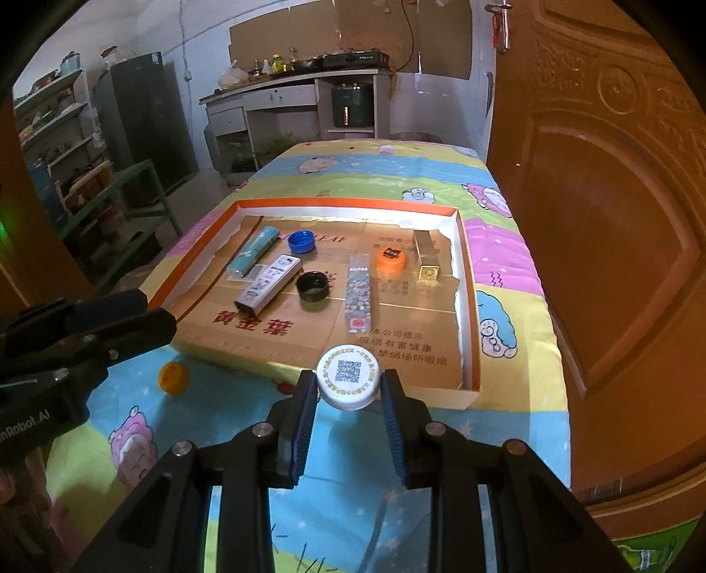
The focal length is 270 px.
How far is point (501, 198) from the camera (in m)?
0.385
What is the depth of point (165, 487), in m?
0.049
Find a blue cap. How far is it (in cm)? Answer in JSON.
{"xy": [300, 241], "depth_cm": 30.1}
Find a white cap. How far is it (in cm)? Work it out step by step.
Location: (347, 373)
Edge pixels: (348, 344), (348, 410)
Size in the image = 410 - 344 = 66 px
Actual size ~ 3.1 cm
Depth = focal length * actual size / size in the image = 270 * 3.1 / 66 = 12.7 cm
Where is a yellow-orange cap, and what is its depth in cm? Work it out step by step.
Location: (391, 259)
Edge pixels: (375, 258), (405, 260)
Size in the image = sqrt((405 - 375)**2 + (260 - 258)**2) = 30 px
Actual size ~ 3.0 cm
Depth = focal length * actual size / size in the image = 270 * 3.0 / 30 = 27.0 cm
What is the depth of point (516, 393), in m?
0.175
